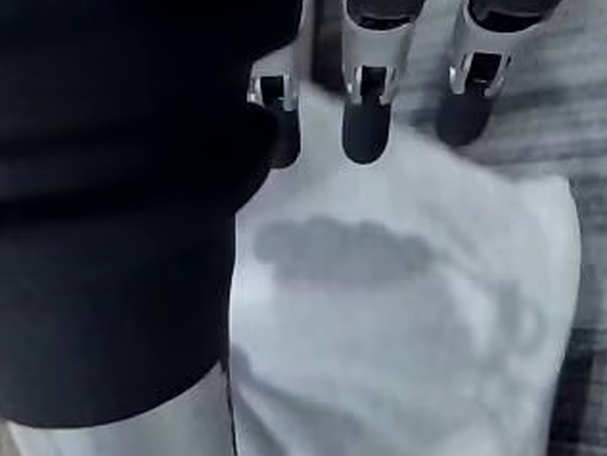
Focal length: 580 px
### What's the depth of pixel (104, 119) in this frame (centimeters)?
roughly 4.8 cm

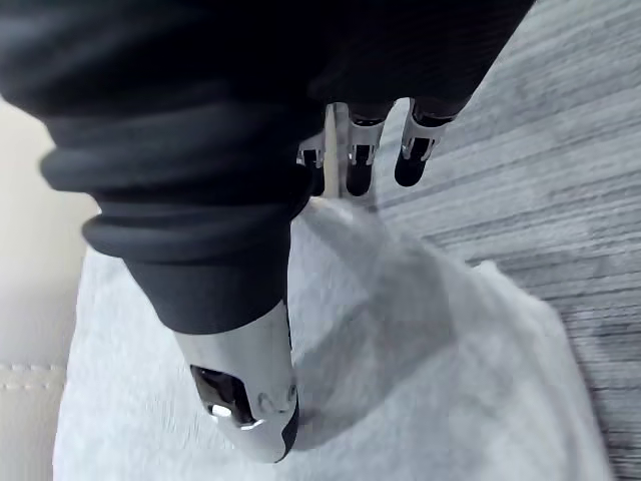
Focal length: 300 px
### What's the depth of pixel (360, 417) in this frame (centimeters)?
roughly 10.7 cm

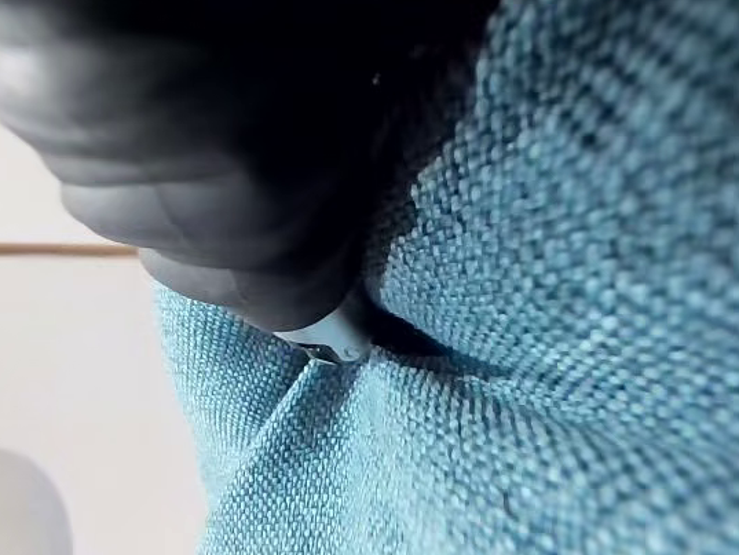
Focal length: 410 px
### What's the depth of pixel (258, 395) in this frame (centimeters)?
roughly 10.6 cm

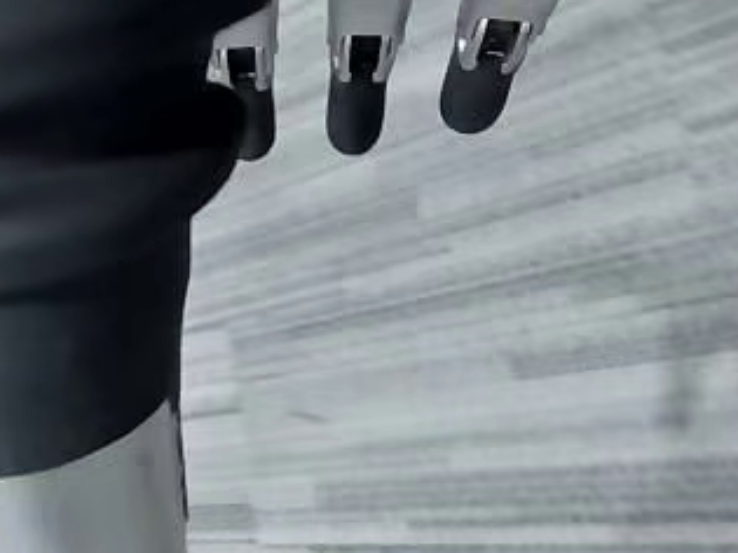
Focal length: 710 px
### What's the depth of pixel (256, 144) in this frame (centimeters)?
roughly 17.3 cm

